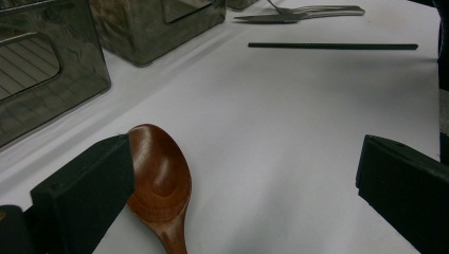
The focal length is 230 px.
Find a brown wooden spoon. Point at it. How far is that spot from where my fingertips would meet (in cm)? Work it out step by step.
Where the fingertips would meet: at (244, 142), depth ≈ 11.4 cm
Brown wooden spoon: at (161, 183), depth ≈ 14.1 cm
Forward = object depth − fingertip depth = 14.1 − 11.4 = 2.7 cm
Right of the fingertips ≈ -4.8 cm
Down from the fingertips ≈ 2.7 cm
Distance = √(forward² + right² + down²) = √(2.7² + (-4.8)² + 2.7²) = 6.1 cm
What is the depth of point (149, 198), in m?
0.133
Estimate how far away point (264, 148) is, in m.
0.178
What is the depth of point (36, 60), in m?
0.204
